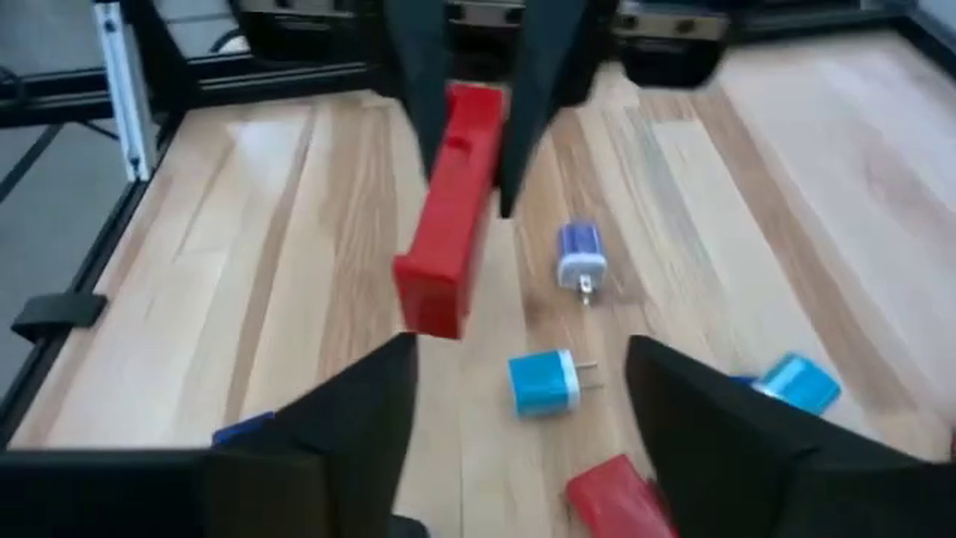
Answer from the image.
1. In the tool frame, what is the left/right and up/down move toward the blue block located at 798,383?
Right by 14.2cm / down by 7.6cm.
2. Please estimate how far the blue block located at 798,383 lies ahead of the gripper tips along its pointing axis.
10.2cm.
